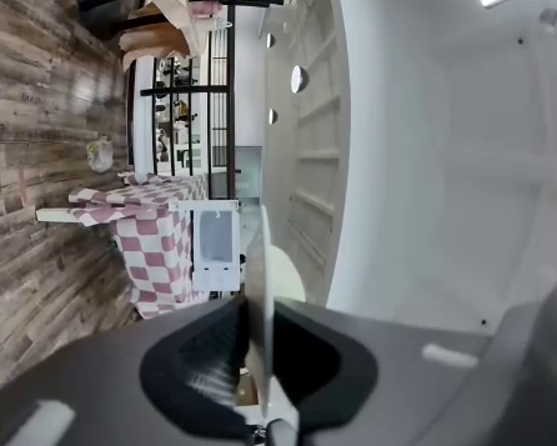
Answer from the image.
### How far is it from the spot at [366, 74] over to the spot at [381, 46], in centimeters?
52.4 cm

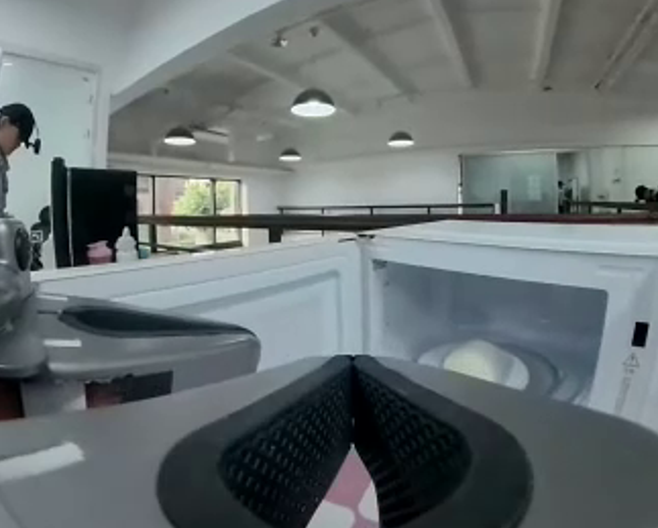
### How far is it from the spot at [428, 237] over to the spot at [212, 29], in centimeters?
225.9 cm

